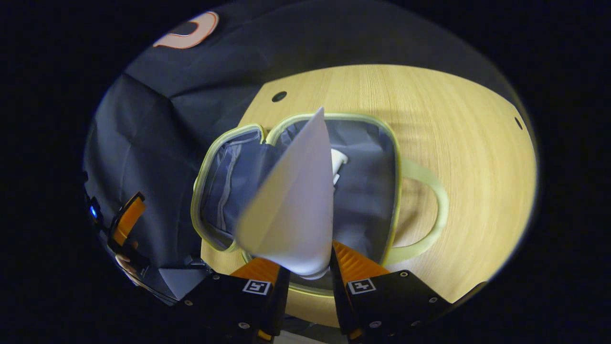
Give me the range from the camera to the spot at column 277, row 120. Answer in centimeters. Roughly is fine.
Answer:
The depth is 39 cm.
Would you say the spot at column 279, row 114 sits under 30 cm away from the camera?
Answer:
no
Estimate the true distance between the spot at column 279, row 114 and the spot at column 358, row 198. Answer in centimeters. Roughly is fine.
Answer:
32 cm or so.
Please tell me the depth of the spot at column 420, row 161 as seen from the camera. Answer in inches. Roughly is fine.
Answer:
It's 8 in away.
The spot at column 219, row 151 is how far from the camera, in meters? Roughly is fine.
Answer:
Approximately 0.37 m.
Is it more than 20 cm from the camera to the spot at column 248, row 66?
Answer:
yes
